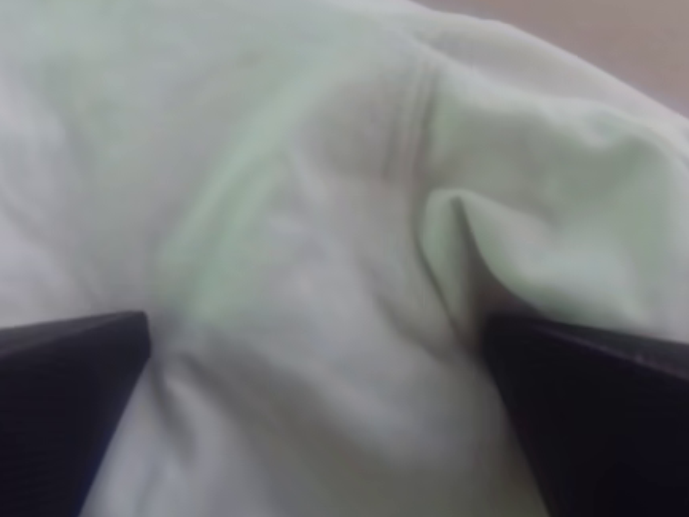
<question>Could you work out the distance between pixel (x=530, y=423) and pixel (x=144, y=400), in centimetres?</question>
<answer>7.2 cm.</answer>
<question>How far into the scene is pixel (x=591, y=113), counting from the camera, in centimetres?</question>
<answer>9.4 cm.</answer>
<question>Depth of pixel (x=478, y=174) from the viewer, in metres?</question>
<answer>0.101 m.</answer>
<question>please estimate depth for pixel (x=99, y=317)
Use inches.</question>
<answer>3.6 in.</answer>
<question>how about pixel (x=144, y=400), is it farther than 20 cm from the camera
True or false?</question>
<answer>False.</answer>
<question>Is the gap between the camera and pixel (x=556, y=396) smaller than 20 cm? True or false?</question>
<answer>True.</answer>
